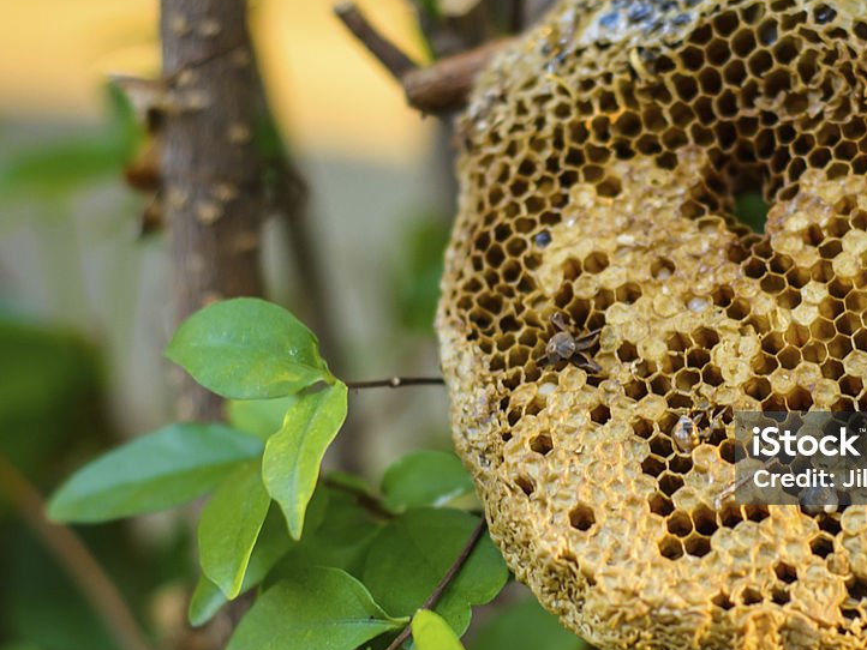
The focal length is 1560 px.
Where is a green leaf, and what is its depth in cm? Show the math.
Position in the image: (153, 473)
Edge pixels: (47, 510), (253, 439)
Span in pixels = sqrt((253 - 47)^2 + (510 - 439)^2) = 218 px
Real span: about 3.2 cm
Depth = focal length * real span / span in pixels = 1560 * 3.2 / 218 = 22.9 cm
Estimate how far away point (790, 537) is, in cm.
18.5
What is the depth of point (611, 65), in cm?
21.0
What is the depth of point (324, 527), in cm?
21.7
